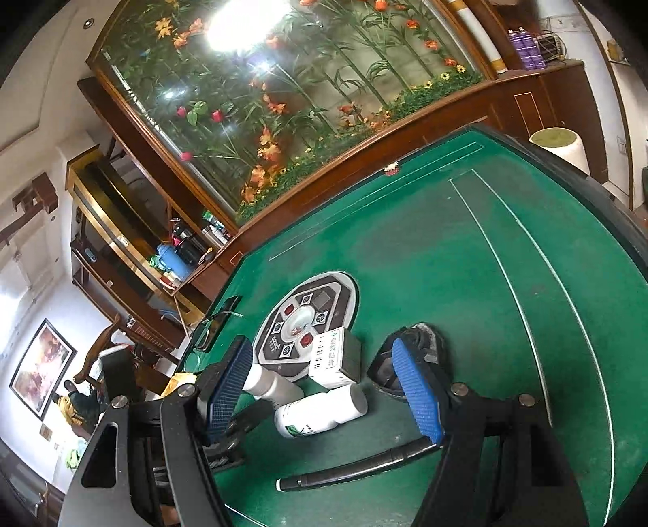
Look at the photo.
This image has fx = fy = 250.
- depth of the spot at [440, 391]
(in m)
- 0.072 m
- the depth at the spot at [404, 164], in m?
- 0.512 m
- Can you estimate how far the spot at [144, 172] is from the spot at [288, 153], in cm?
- 108.2 cm
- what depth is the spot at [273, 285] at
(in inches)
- 19.5 in
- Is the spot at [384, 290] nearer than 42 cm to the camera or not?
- yes
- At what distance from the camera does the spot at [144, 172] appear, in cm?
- 133.5 cm
